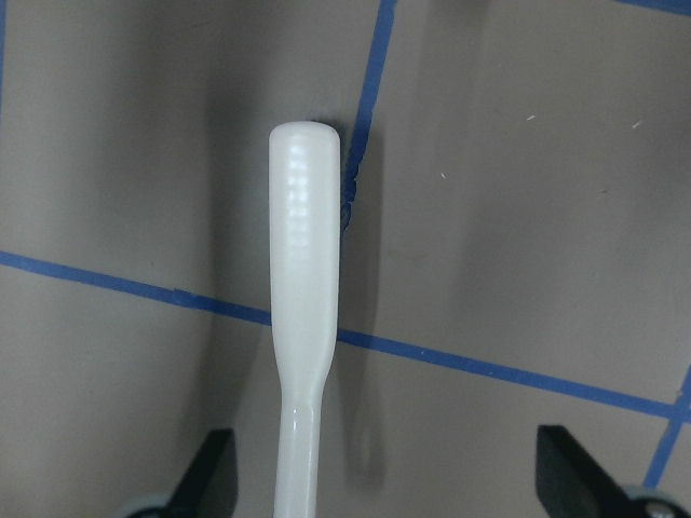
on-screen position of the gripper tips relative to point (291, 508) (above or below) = Above
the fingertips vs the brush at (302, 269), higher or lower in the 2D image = Lower
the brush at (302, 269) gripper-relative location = Left: 1.4 in / up: 1.7 in / forward: 4.4 in
